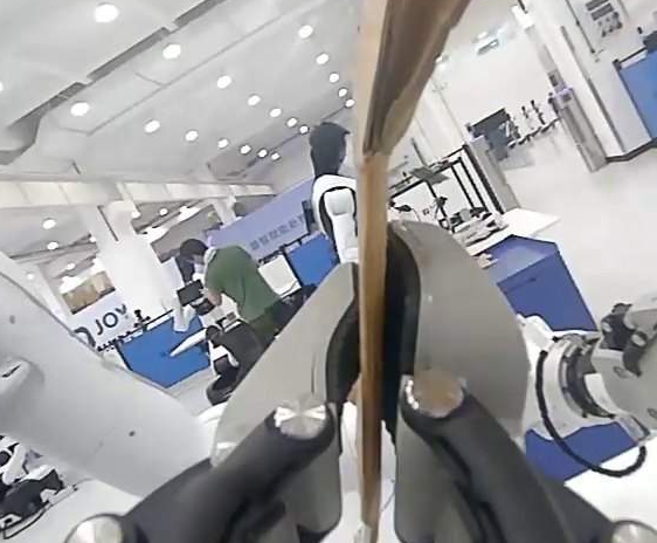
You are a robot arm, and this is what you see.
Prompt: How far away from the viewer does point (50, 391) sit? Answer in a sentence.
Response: Looking through the camera, point (50, 391) is about 44 cm away.

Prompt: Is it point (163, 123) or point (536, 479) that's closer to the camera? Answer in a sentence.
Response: Between point (163, 123) and point (536, 479), the one more in the foreground is point (536, 479).

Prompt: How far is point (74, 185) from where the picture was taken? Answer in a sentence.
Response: Point (74, 185) has a depth from the camera of 649 cm.

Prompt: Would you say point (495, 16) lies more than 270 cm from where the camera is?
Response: Yes

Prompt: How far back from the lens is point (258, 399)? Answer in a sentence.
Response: Point (258, 399) lies at roughly 10 cm from the camera.

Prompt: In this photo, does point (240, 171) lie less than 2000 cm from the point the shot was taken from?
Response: Yes

